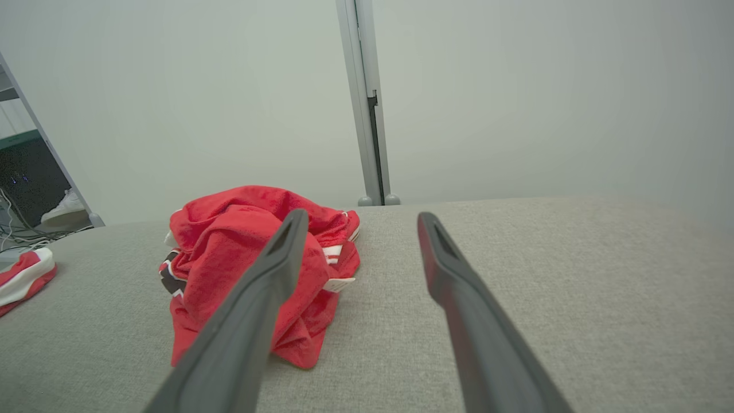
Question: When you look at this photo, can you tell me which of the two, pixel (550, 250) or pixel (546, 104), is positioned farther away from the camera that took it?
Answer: Pixel (546, 104), by depth.

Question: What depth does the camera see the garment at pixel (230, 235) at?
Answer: Looks like 179 mm.

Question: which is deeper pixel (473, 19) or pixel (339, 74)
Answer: The farther one is pixel (339, 74).

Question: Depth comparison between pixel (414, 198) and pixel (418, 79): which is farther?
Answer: It's pixel (414, 198).

